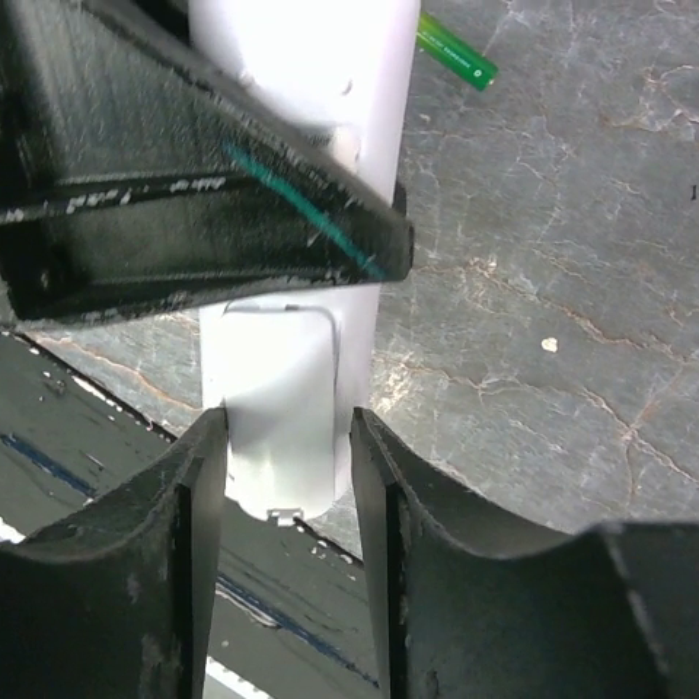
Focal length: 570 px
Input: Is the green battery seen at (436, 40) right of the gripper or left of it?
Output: right
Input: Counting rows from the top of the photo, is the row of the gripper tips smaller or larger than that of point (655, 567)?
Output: smaller
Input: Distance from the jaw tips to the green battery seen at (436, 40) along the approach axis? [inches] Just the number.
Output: 5.8
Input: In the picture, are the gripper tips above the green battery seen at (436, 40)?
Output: no
